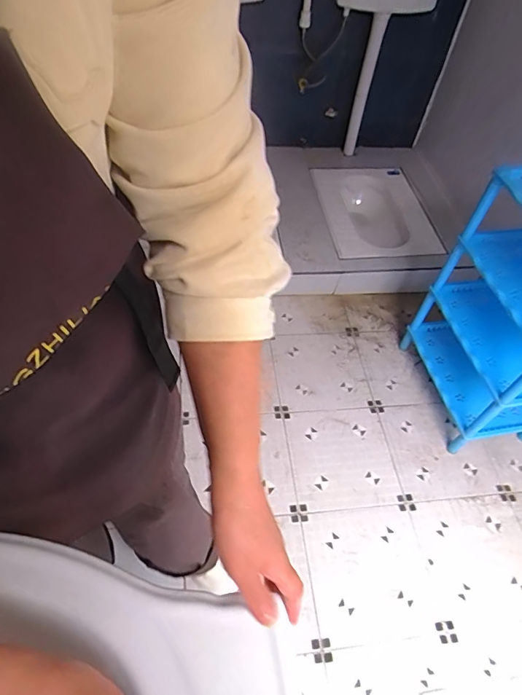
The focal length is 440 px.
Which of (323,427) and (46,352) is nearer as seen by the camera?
(46,352)

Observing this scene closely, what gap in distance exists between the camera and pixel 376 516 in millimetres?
1159

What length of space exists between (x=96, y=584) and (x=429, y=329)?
129.3cm

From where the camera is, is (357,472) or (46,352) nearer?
(46,352)

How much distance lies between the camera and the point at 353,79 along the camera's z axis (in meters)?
1.738

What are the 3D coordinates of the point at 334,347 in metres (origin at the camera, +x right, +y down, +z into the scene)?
(0.251, -0.001, 1.497)

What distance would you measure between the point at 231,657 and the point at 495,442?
122.4cm

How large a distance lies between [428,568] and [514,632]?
214 mm

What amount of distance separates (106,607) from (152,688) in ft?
0.223

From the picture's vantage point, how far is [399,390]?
140.8 centimetres

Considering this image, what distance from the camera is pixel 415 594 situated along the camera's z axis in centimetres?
104.7

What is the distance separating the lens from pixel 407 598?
40.96 inches

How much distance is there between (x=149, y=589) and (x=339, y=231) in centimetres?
150.0

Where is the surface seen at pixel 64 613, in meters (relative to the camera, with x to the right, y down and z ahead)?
(-0.158, 0.214, 0.355)

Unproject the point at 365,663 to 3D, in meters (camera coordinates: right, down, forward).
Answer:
(0.228, 0.689, 0.962)

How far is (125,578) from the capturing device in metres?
0.373

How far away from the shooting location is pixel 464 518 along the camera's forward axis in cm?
117.2

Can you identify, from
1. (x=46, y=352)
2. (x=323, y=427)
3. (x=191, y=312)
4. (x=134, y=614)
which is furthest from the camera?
(x=323, y=427)

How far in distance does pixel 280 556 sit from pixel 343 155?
1.908 metres

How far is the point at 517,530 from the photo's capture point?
1161 mm

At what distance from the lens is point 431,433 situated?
1.325 meters

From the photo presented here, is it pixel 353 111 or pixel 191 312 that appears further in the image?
pixel 353 111

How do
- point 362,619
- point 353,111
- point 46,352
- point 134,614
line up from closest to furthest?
point 46,352 < point 134,614 < point 362,619 < point 353,111
